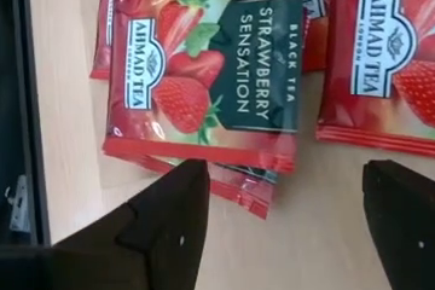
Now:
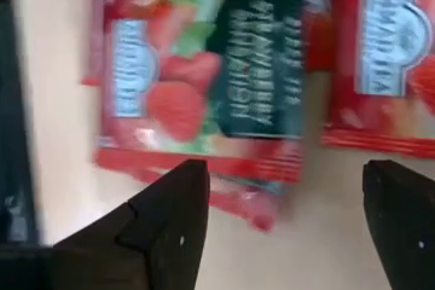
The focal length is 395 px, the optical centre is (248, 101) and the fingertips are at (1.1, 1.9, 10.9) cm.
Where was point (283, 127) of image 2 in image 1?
[280, 122]
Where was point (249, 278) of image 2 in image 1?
[245, 263]
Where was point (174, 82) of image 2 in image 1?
[181, 78]
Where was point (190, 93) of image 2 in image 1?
[195, 88]
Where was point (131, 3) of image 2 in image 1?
[141, 2]
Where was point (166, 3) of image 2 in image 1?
[174, 4]
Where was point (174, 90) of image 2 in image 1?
[181, 84]
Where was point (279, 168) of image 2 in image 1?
[275, 159]
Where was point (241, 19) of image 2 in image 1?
[243, 22]
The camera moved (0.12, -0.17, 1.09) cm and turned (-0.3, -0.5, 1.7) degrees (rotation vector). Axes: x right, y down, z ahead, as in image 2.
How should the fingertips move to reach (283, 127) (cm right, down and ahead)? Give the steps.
Match in image 1: (280, 122)
Lens distortion: small
Corrected for the turn = (280, 122) rotated by (0.3, 0.5, -1.7) degrees = (284, 119)
Parallax in y = 119 − 127 = -8 px, too small to triangulate
Depth by eye ≈ 11.0 cm
Right of the camera = (x − centre x) × depth / focal length = (283 − 248) × 11.0 / 395 = 1.0 cm
Down from the camera = (y − centre y) × depth / focal length = (127 − 101) × 11.0 / 395 = 0.7 cm
From the fingertips = (right, down, depth) − fingertips = (1.0, 0.7, 11.0) − (1.1, 1.9, 10.9) = (-0.1, -1.2, 0.1) cm
If I closed now, would that point be between the fingertips? maybe
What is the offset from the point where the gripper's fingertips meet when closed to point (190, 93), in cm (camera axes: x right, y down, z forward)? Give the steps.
Match in image 1: (195, 88)
Lens distortion: small
Corrected for the turn = (195, 88) rotated by (0.3, 0.5, -1.7) degrees = (198, 87)
Parallax in x = 198 − 190 = 8 px, too small to triangulate
Depth by eye ≈ 12.8 cm
Right of the camera = (x − centre x) × depth / focal length = (190 − 248) × 12.8 / 395 = -1.9 cm
Down from the camera = (y − centre y) × depth / focal length = (93 − 101) × 12.8 / 395 = -0.3 cm
From the fingertips = (right, down, depth) − fingertips = (-1.9, -0.3, 12.8) − (1.1, 1.9, 10.9) = (-3.0, -2.2, 1.9) cm
If I closed now, would that point be between the fingertips? no
